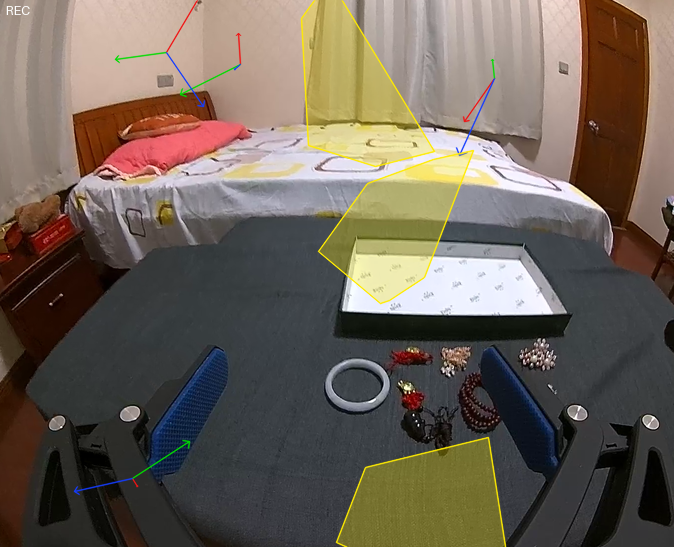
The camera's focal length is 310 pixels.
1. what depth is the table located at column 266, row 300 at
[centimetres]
From the lens, the table located at column 266, row 300 is about 45 cm away.
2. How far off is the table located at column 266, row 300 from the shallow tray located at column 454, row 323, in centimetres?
As the crow flies, the shallow tray located at column 454, row 323 to the table located at column 266, row 300 is 27 cm.
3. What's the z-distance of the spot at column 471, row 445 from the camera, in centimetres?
Looking through the camera, the spot at column 471, row 445 is about 24 cm away.
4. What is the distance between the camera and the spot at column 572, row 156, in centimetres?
The range from the camera to the spot at column 572, row 156 is 170 cm.
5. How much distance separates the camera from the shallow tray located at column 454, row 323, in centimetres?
The distance between the camera and the shallow tray located at column 454, row 323 comes out to 35 cm.
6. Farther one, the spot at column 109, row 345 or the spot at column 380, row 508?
Measured from the camera, the farther of the spot at column 109, row 345 and the spot at column 380, row 508 is the spot at column 109, row 345.
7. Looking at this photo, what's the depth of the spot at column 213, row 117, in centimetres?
The camera sees the spot at column 213, row 117 at a depth of 204 cm.
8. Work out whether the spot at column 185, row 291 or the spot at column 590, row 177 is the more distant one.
In this photo, of the spot at column 185, row 291 and the spot at column 590, row 177, the more distant one is the spot at column 590, row 177.
